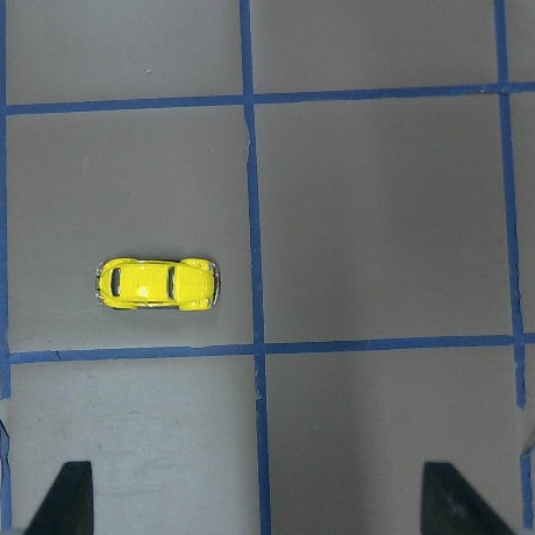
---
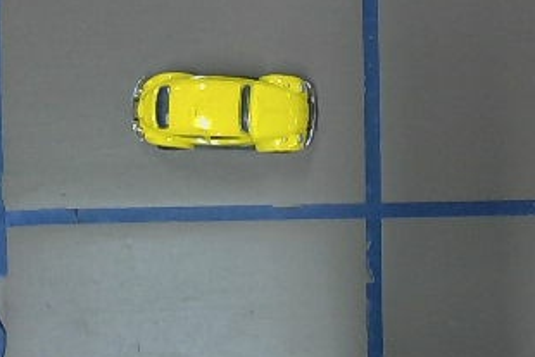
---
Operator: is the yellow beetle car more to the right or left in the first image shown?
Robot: left
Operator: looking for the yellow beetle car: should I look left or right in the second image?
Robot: left
